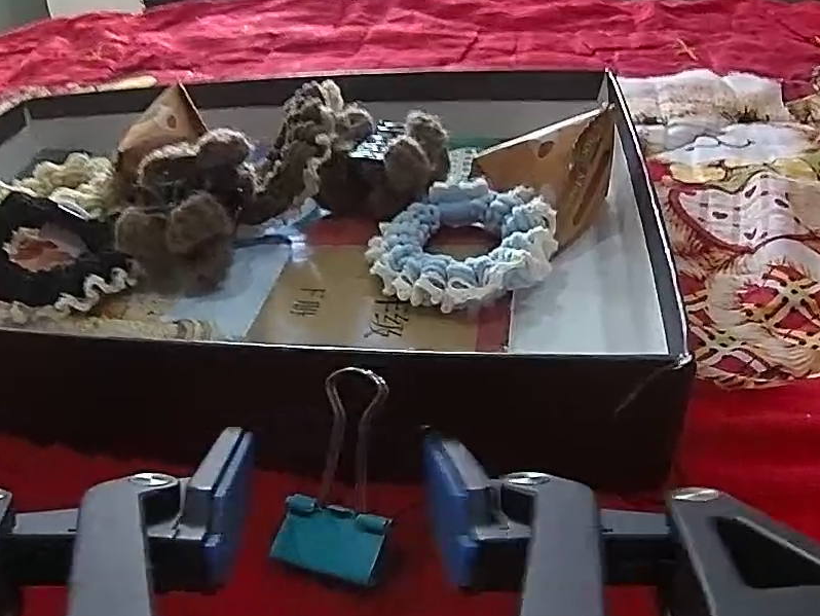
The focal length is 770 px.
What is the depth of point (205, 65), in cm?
55.8
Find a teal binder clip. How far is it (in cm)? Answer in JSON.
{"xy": [323, 537], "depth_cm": 16.2}
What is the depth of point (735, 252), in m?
0.259
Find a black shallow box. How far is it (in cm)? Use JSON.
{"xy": [591, 384], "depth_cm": 15.9}
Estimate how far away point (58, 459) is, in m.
0.208
